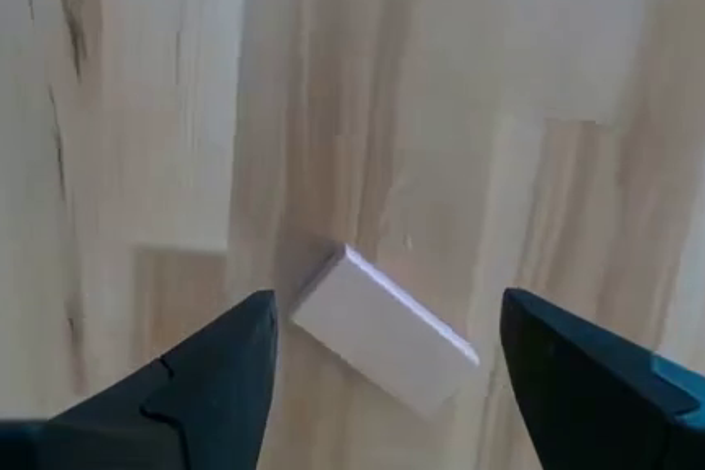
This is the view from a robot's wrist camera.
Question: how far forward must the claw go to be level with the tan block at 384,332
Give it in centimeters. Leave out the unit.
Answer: 6.0

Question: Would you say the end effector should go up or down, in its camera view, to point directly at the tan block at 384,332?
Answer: down

